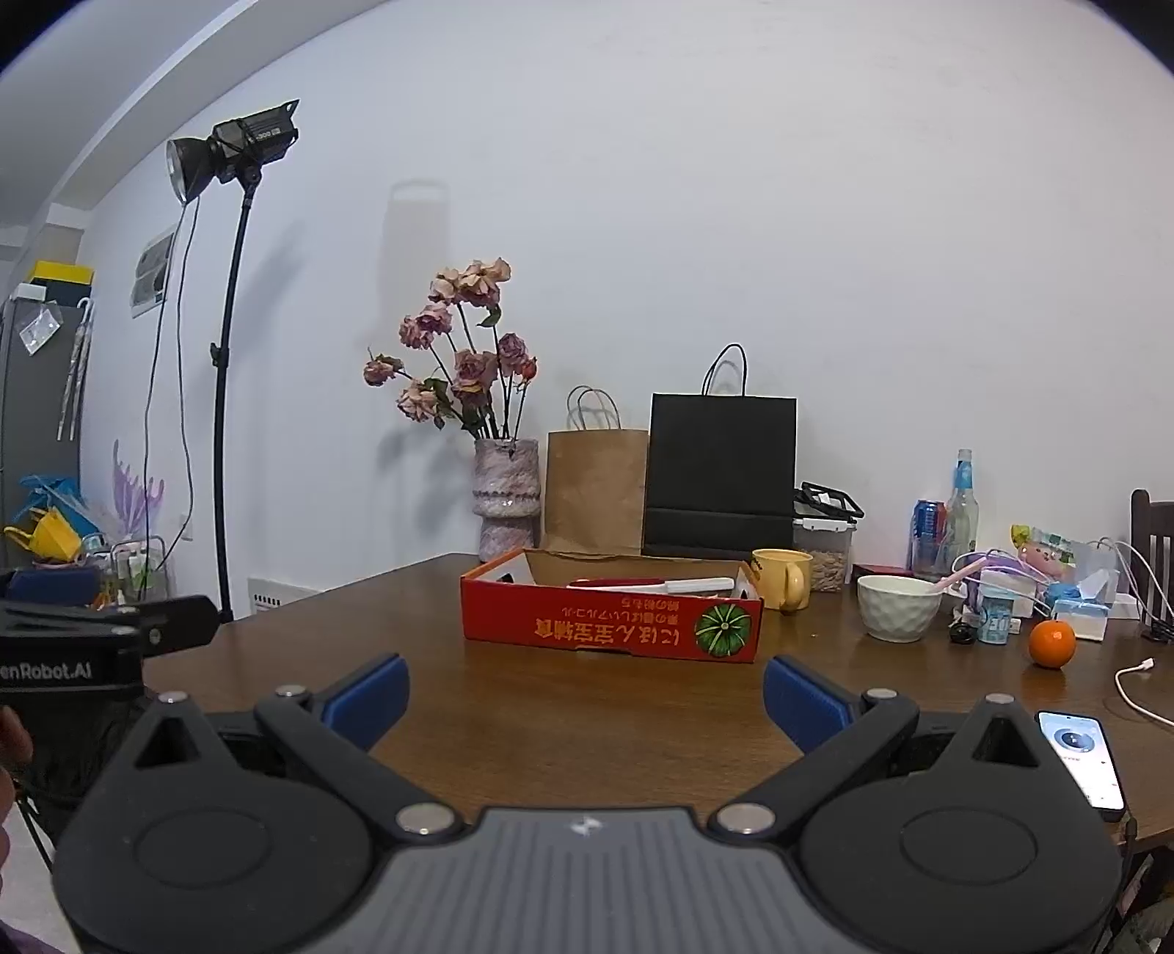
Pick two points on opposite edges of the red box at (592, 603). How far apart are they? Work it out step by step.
True span ~ 32.5 cm
Opposite edges: (461, 596), (761, 613)
Span in pixels = sqrt((761 - 461)**2 + (613 - 596)**2) = 300 px
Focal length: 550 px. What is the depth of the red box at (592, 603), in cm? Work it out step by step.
Depth = focal length * true span / span in pixels = 550 * 32.5 / 300 = 59.6 cm
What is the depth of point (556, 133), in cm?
101.8
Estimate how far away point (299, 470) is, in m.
1.316
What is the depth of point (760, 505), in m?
0.884
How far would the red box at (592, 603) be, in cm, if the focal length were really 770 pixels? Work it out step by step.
Depth = focal length * true span / span in pixels = 770 * 32.5 / 300 = 83.4 cm
